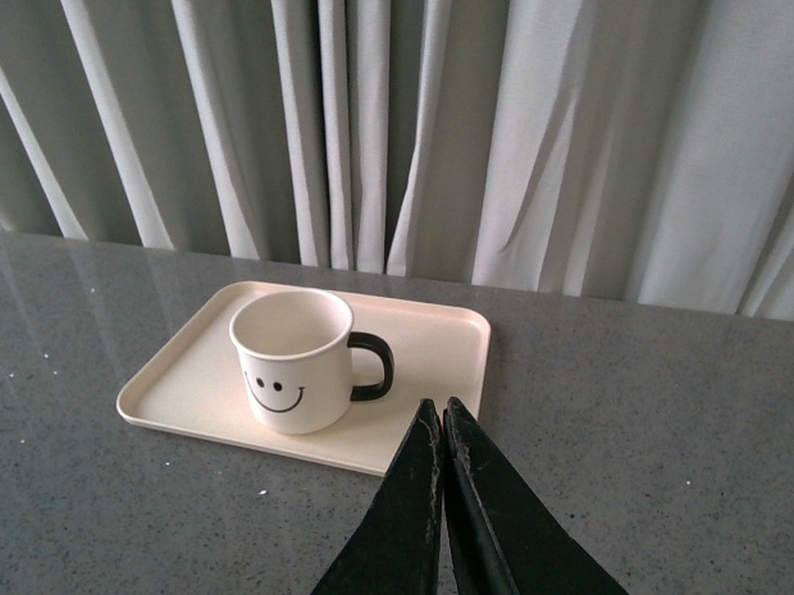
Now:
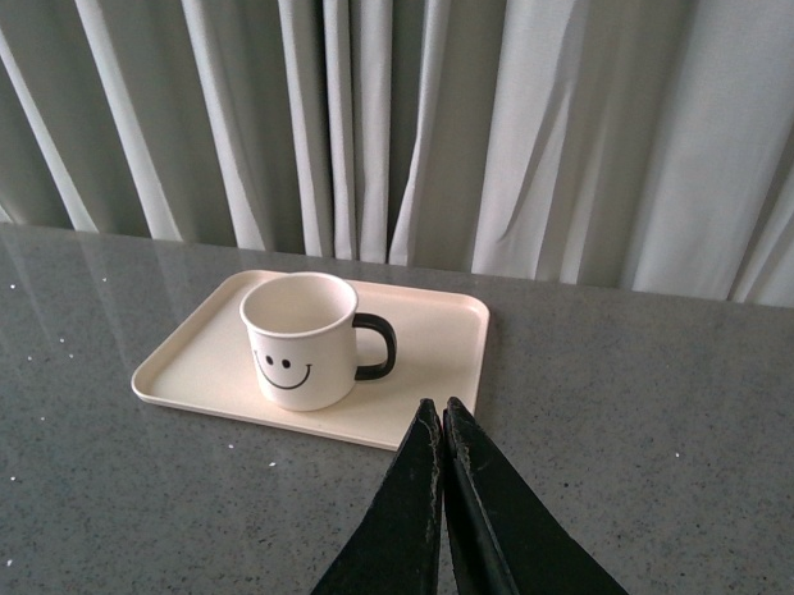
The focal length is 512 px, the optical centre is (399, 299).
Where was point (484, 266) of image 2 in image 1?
[485, 278]
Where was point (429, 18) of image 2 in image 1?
[429, 22]
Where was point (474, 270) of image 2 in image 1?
[474, 281]
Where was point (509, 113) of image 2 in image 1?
[511, 120]
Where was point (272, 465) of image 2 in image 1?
[262, 493]
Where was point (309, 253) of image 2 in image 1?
[304, 263]
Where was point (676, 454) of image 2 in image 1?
[687, 482]
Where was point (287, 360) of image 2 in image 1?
[278, 382]
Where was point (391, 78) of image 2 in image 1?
[389, 84]
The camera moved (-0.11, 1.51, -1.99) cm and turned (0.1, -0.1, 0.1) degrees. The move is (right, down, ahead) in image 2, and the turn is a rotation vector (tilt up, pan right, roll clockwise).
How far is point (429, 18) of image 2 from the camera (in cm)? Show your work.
Same point in image 1: (429, 22)
Lens distortion: small
Without the rotation = (429, 22) rotated by (-0.1, 0.1, -0.1) degrees = (429, 23)
Parallax in y = 23 - 18 = 5 px, too small to triangulate
Estimated depth ≈ 47.9 cm
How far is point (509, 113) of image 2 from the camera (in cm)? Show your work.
Same point in image 1: (511, 120)
Lens distortion: small
Without the rotation = (511, 120) rotated by (-0.1, 0.1, -0.1) degrees = (512, 121)
Parallax in y = 121 - 113 = 8 px, too small to triangulate
Estimated depth ≈ 50.6 cm
